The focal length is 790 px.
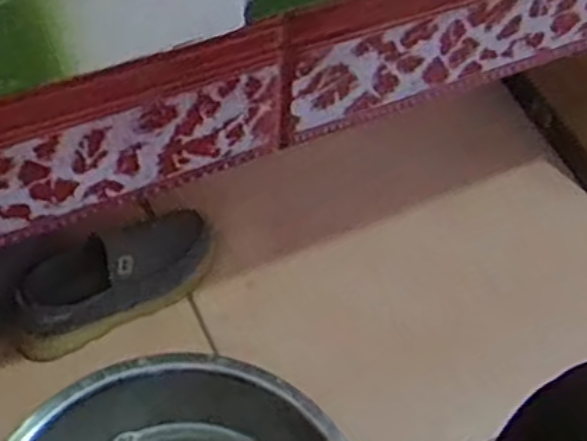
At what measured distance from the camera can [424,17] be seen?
0.521 m

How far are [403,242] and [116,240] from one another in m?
0.363

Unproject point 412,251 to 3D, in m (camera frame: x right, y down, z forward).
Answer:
(0.154, 0.041, 1.024)

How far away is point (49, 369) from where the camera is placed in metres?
0.920

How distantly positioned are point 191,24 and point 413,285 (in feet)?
2.245

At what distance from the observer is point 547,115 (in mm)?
1110

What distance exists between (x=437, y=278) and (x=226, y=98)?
0.586 m

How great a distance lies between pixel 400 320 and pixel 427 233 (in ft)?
0.391

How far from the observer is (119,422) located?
866 millimetres

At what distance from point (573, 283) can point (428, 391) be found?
0.769 ft

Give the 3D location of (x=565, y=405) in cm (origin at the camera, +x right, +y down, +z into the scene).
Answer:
(18.4, 12.5, 53.4)

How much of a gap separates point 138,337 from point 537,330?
49.4cm

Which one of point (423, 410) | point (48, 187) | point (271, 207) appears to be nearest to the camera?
point (48, 187)

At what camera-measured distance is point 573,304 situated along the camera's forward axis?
0.997 meters

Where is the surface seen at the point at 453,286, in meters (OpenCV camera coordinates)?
(0.206, 0.085, 1.014)

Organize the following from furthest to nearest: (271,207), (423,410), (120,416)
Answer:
(271,207)
(423,410)
(120,416)

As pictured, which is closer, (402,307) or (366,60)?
(366,60)

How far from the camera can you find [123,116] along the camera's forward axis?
18.57 inches

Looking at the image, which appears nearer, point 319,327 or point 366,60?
point 366,60

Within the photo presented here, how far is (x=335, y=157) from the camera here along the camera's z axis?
109.9 centimetres

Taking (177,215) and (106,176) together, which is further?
(177,215)

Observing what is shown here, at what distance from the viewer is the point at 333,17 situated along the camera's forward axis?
480mm

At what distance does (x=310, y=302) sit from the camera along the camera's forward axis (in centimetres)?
99.1
